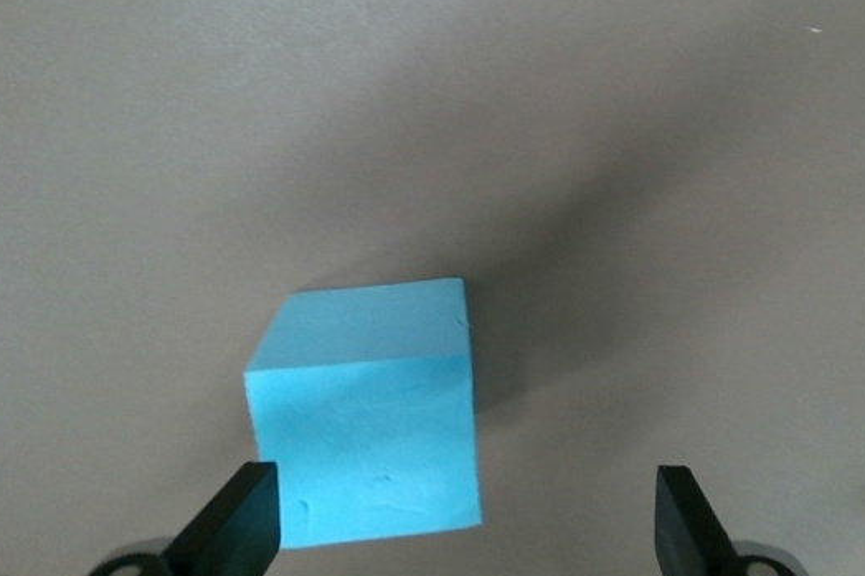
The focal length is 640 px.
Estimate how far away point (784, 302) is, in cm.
25.0
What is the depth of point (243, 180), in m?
0.213
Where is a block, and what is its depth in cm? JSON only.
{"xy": [360, 372], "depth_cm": 17.3}
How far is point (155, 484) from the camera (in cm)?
24.1
